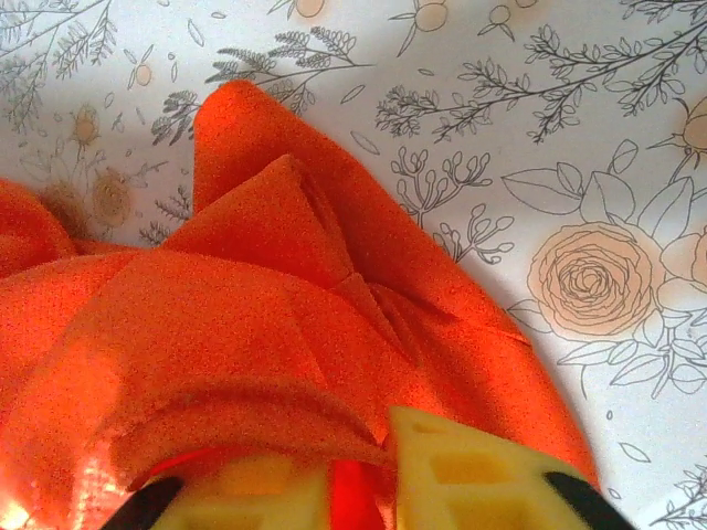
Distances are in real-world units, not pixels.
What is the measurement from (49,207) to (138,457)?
0.758 feet

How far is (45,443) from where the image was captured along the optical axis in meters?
0.078

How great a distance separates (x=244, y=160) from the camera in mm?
161

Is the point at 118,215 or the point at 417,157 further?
the point at 118,215

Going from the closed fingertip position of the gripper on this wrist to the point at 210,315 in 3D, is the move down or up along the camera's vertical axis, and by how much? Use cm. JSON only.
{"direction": "up", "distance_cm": 2.5}

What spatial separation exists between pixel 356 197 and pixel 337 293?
0.126 feet

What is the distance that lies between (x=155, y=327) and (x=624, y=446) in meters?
0.153

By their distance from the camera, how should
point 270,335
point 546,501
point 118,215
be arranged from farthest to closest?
point 118,215 > point 270,335 > point 546,501

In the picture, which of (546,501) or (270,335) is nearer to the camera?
(546,501)

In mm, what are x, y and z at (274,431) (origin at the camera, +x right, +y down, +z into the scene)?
(-14, 28, 73)

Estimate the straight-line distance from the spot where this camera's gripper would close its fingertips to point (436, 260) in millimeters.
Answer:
71

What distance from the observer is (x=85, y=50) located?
8.21 inches

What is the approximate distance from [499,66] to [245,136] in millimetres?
92

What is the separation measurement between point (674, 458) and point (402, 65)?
0.161m

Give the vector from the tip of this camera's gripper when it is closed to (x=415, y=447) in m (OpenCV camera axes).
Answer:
(0.009, -0.005, -0.021)

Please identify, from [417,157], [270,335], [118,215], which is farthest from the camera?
[118,215]

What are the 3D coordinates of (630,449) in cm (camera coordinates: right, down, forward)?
(9.3, 6.3, 14.5)

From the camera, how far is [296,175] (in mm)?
144

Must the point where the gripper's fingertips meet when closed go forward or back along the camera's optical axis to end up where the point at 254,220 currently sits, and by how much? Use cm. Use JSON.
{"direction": "forward", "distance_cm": 4.2}

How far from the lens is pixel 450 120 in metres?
0.149

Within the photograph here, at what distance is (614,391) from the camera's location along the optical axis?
0.471 ft

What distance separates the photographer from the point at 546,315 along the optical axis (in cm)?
14.8

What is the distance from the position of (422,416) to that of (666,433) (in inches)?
4.23

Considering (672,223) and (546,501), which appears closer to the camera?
(546,501)

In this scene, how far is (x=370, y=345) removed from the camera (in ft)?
0.430

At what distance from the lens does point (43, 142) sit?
232 millimetres

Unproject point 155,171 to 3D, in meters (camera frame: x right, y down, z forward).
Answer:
(-0.096, -0.044, 0.204)
